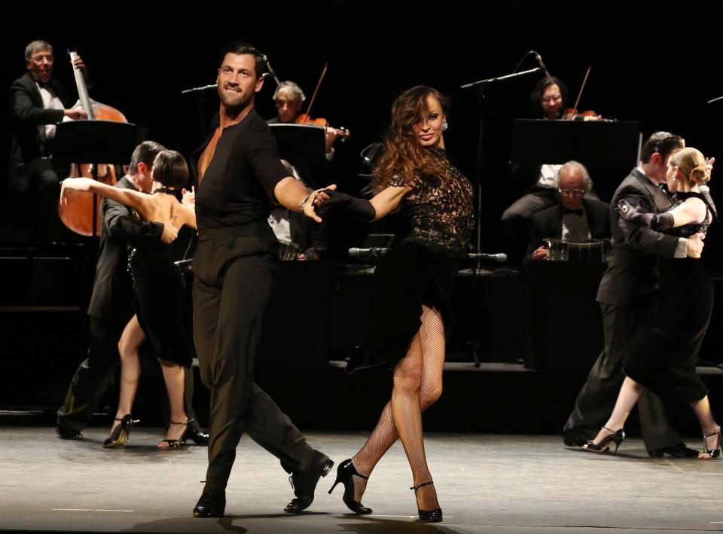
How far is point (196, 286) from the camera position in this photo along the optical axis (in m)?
7.92

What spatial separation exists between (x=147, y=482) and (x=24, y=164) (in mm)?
6438

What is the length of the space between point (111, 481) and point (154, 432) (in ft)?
9.67

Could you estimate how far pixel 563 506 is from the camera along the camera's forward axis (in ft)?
28.2

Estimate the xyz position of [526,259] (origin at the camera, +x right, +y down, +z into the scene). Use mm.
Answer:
(1081, -49, 14237)

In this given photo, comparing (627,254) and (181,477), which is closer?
(181,477)

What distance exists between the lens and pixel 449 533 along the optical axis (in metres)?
7.43

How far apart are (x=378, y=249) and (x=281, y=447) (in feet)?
17.8

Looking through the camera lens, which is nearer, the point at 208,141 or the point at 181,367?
the point at 208,141

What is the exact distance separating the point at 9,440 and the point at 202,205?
13.5 feet

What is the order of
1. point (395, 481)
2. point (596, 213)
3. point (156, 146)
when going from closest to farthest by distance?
1. point (395, 481)
2. point (156, 146)
3. point (596, 213)

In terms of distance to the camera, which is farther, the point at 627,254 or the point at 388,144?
the point at 627,254

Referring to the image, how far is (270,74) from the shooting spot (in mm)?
16209

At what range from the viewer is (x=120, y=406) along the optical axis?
11.4 metres

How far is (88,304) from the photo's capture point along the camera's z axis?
1347cm

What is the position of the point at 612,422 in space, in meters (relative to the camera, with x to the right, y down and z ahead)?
(1.30, 0.81, 11.31)

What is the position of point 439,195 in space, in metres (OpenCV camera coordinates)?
(0.28, -0.26, 7.86)

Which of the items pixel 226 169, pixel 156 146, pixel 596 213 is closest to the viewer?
pixel 226 169

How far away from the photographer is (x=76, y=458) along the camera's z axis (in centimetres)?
1062

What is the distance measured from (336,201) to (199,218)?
2.97 ft

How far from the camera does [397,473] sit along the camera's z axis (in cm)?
1003

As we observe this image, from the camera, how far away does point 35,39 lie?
1736 cm

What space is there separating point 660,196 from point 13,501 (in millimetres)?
4163
